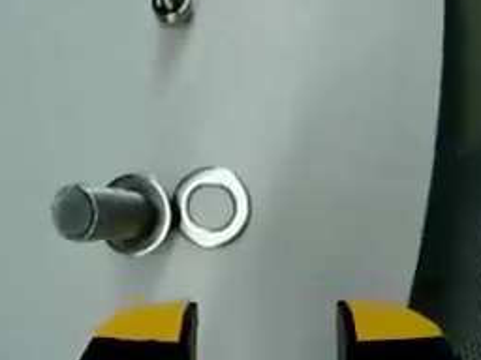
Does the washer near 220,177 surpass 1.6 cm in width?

yes

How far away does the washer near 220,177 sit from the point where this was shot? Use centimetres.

about 19 cm

